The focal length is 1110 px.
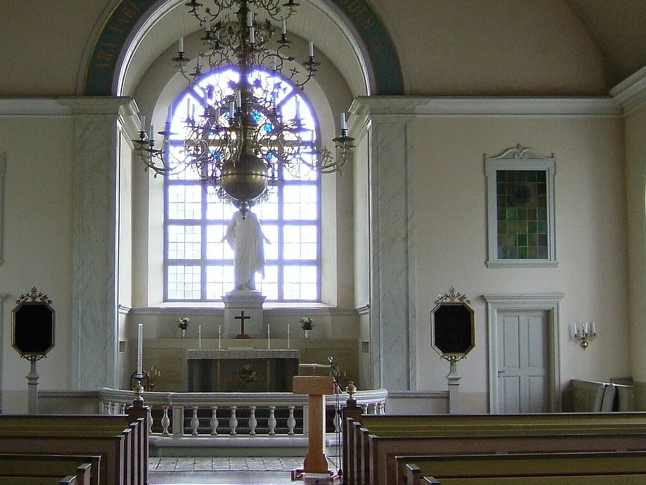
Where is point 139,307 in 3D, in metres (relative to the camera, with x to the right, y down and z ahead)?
(-2.88, 1.02, 17.35)

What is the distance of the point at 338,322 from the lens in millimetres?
17286

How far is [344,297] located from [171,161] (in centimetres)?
361

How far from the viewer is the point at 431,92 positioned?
1437 centimetres

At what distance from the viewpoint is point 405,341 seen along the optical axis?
14031 millimetres

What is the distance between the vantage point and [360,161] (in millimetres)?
16531

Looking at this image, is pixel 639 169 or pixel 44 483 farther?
pixel 639 169

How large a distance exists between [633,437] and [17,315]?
8.34 metres

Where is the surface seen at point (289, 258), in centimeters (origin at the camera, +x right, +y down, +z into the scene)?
(-55, 26, 1849)

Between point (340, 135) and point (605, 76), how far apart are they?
16.4ft

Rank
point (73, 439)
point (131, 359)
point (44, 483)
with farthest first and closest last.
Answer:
point (131, 359)
point (73, 439)
point (44, 483)

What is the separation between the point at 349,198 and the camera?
17.9 meters

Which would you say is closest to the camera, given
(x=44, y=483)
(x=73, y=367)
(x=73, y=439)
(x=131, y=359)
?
(x=44, y=483)

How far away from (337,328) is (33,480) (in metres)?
12.4

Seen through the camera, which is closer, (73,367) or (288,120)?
(73,367)

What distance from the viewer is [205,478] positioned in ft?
31.6

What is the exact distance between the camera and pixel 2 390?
13.5m

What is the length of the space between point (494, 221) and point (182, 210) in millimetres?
6073

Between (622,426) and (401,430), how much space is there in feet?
5.20

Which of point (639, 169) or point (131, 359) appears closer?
point (639, 169)

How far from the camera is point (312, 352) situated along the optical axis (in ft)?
54.9

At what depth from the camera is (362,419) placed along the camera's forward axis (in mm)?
8419

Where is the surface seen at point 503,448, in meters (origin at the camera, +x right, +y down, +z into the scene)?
(1.09, 1.26, 6.98)
